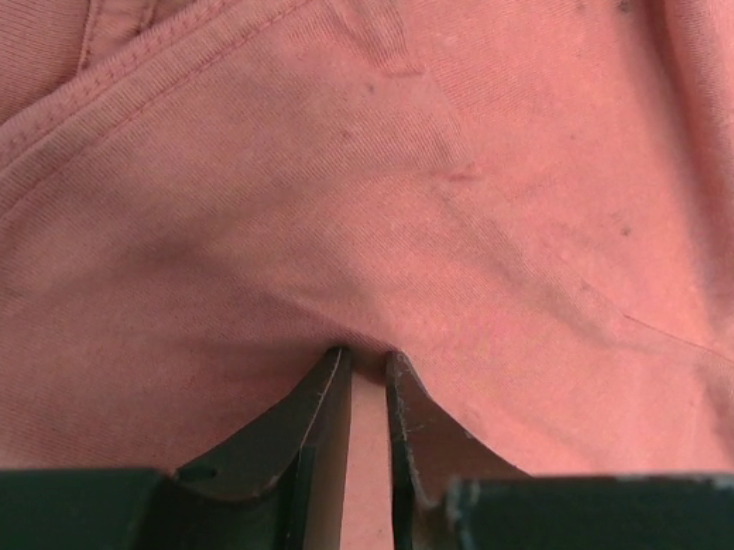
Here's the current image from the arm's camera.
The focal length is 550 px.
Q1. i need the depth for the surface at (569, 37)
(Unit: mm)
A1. 137

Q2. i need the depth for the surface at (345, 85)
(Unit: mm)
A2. 119

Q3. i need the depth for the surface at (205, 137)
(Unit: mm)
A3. 114

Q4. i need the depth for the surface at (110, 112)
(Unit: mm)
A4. 106

